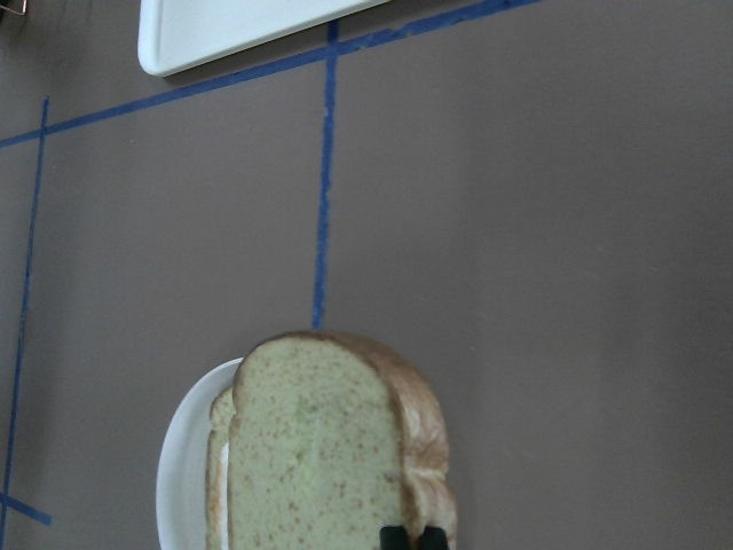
As seen in the photo, which lies farther from the camera: point (112, 329) or point (485, 383)? Answer: point (112, 329)
As seen in the photo, which lies farther from the camera: point (519, 464) or point (42, 284)? Answer: point (42, 284)
As seen in the photo, which lies farther from the camera: point (568, 308) or point (31, 430)? Answer: point (31, 430)
Point (393, 220) — depth? Use centimetres. Just the number. Answer: 34.2
